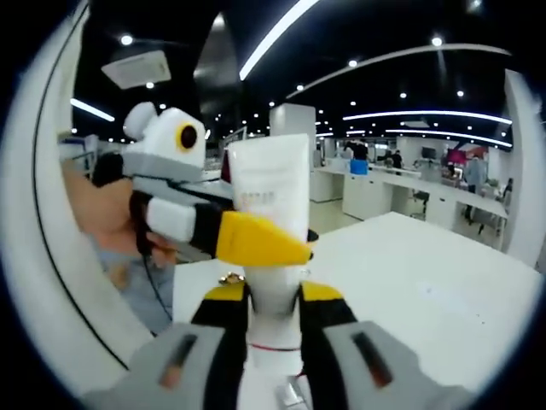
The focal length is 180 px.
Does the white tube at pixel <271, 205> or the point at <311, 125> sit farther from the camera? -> The point at <311, 125>
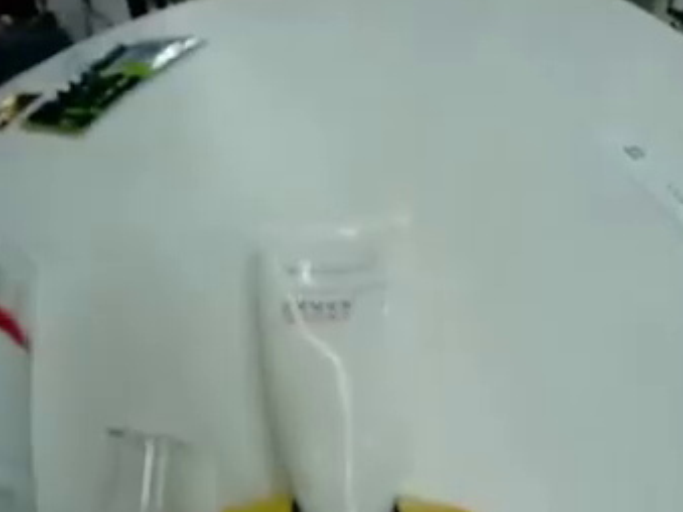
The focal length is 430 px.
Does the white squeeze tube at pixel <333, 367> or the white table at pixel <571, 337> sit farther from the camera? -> The white table
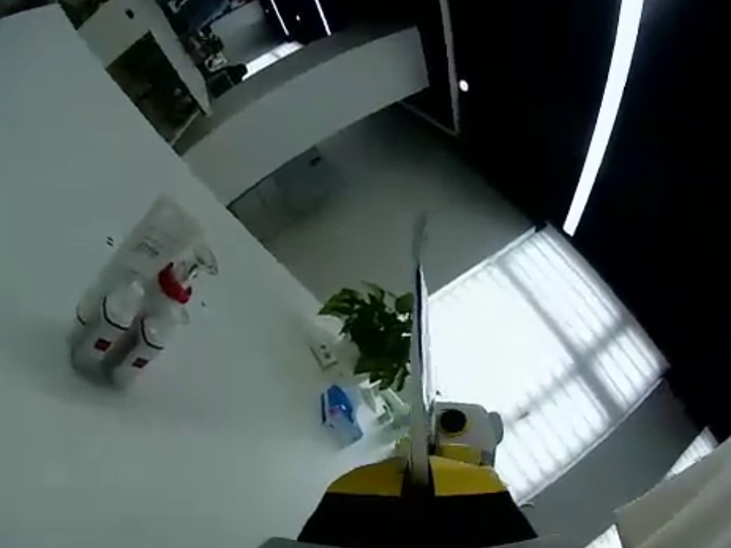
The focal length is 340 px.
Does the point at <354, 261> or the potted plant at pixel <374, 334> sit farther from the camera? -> The point at <354, 261>
